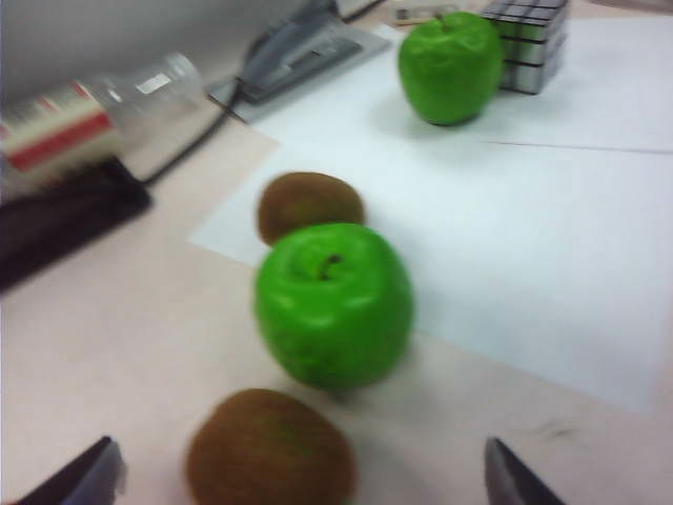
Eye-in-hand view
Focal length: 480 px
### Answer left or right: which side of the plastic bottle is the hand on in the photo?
Right

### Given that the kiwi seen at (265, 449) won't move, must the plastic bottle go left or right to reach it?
Right

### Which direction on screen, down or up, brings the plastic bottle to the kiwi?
Down

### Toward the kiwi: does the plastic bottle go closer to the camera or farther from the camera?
Closer

